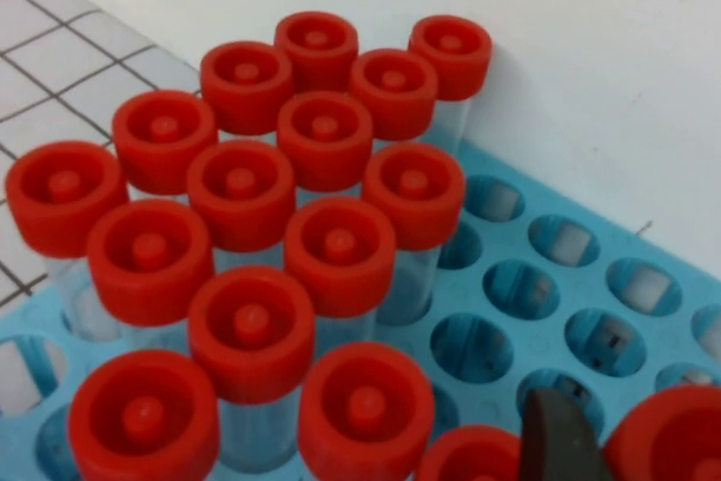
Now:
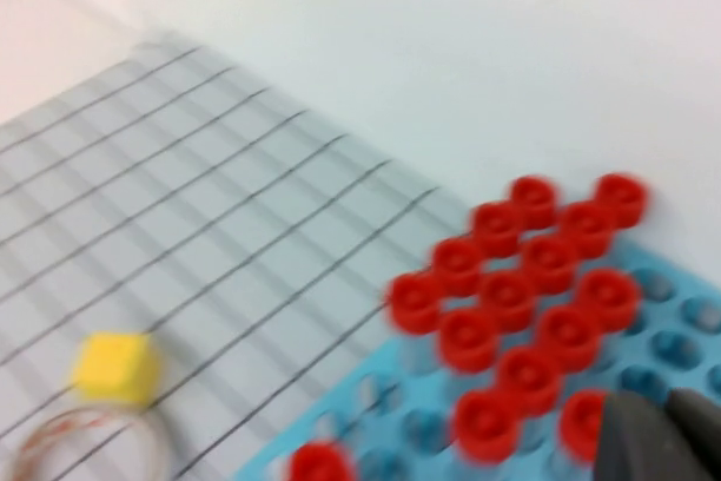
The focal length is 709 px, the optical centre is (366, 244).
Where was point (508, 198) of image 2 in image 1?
[274, 41]
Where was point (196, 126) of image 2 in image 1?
out of view
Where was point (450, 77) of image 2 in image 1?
out of view
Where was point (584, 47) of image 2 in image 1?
out of view
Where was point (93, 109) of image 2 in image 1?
out of view
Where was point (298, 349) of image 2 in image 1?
out of view
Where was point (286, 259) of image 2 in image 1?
out of view
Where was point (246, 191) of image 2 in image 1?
out of view
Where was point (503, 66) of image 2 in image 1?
out of view
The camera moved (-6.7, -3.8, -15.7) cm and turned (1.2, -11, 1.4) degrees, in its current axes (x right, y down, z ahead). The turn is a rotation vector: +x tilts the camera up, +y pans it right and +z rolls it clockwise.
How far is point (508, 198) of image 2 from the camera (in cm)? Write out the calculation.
Match in image 1: (274, 41)
Lens distortion: small
Corrected for the turn = (274, 41) rotated by (-1.2, 11, -1.4) degrees = (406, 59)
Parallax in y = 59 - 198 = -139 px
Pixels from centre = 59 - 244 = -185 px
Depth = (focal length * move down - pixels from centre * move ahead) / parallax = (709 * (-3.8) - (-185) * (-15.7)) / (-139) = (-2694.2 - 2904.5) / (-139) = -5598.7 / (-139) = 40.3 cm
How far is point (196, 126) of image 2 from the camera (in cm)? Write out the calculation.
Match in image 1: out of view, so can't triangulate
Depth ≈ 61.2 cm
